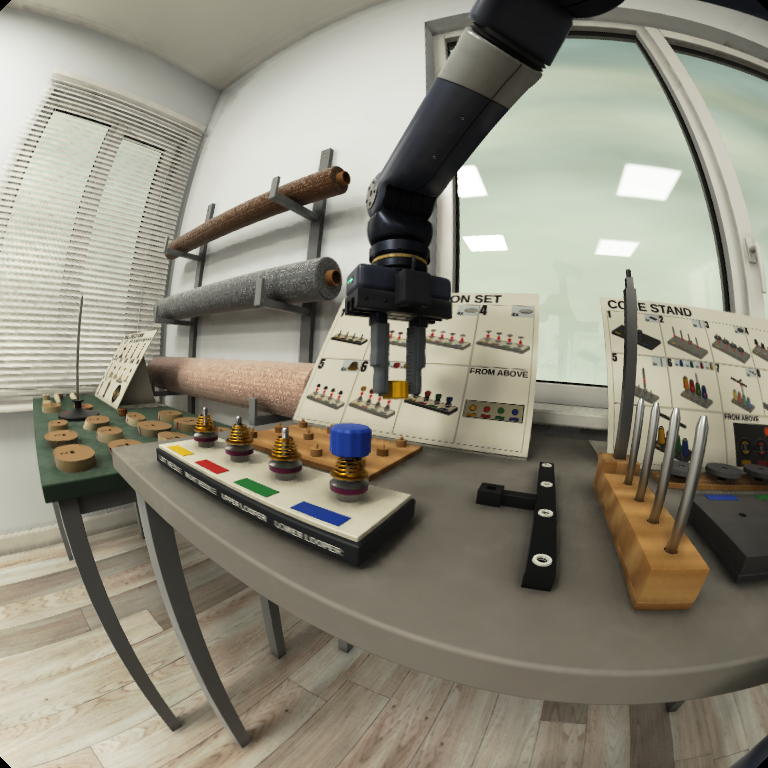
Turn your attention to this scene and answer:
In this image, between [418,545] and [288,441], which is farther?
[288,441]

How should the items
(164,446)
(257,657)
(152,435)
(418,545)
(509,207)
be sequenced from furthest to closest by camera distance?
(509,207) > (257,657) > (152,435) > (164,446) > (418,545)

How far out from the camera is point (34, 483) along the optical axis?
0.780 meters

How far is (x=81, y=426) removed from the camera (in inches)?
21.46

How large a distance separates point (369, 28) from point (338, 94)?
492 millimetres

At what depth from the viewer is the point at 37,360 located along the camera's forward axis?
2.609 feet

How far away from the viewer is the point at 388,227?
0.315 metres

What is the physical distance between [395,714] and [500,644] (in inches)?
34.14

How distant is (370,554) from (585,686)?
143 mm

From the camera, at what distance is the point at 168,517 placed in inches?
8.63

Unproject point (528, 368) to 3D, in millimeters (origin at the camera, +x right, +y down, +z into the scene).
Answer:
(224, -24, 465)

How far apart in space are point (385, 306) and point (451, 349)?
0.248 m

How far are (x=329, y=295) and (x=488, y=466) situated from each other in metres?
0.561

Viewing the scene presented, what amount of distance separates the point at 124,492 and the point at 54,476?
0.129m

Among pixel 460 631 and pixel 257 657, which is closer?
pixel 460 631

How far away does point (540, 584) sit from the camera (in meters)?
0.142

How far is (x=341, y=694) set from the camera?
59.4 cm

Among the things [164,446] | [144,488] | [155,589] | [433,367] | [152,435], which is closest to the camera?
[144,488]

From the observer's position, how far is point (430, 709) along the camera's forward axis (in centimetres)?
54.5

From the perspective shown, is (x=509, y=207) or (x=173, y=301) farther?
(x=509, y=207)

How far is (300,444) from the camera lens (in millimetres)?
415

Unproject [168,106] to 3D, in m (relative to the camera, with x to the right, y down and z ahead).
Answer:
(-1.245, -1.604, 1.063)

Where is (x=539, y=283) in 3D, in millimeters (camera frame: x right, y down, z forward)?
(1174, -759, 2164)
